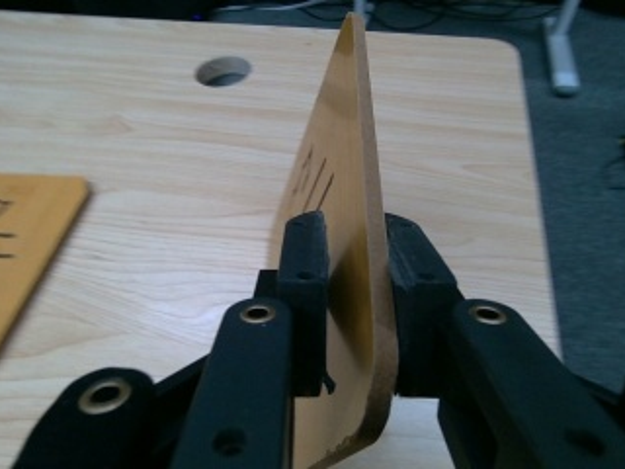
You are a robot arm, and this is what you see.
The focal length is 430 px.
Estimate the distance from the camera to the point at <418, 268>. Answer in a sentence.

Measured from the camera, the point at <418, 268> is 7.8 cm away.

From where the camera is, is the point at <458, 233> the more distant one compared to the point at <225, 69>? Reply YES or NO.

NO

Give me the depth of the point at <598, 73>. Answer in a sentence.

The z-distance from the camera to the point at <598, 73> is 142.5 cm.

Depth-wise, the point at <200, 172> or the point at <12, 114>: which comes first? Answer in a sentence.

The nearer to the camera, of the point at <200, 172> and the point at <12, 114>, is the point at <200, 172>.

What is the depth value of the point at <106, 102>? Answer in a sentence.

Along the camera's viewing axis, the point at <106, 102> is 35.2 cm out.

